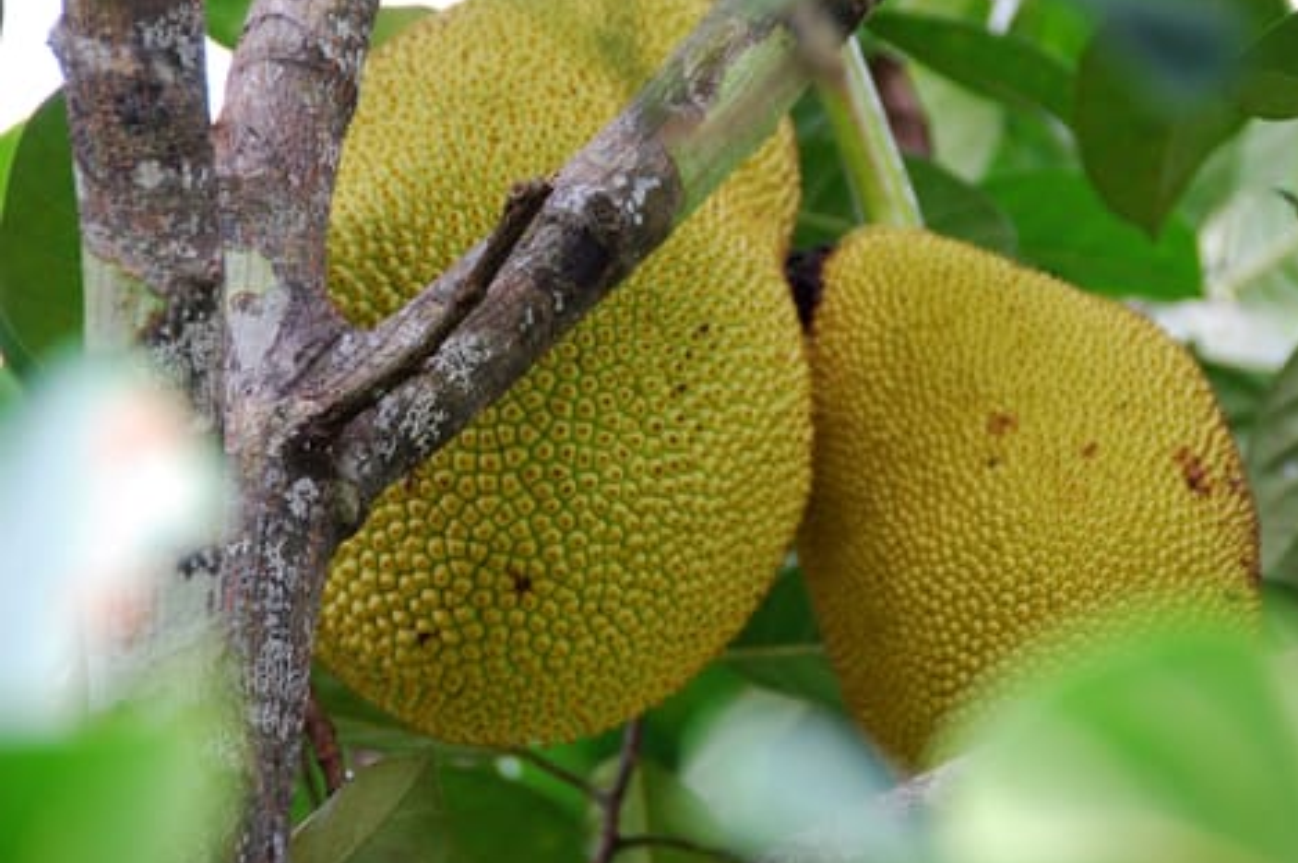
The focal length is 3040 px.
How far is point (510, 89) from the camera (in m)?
1.362
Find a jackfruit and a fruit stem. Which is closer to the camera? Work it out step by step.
Jackfruit: pixel (601, 416), depth ≈ 130.5 cm
Fruit stem: pixel (867, 145), depth ≈ 158.6 cm
Depths: 130.5 < 158.6
Answer: jackfruit
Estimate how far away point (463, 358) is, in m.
1.069
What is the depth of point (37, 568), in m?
0.690
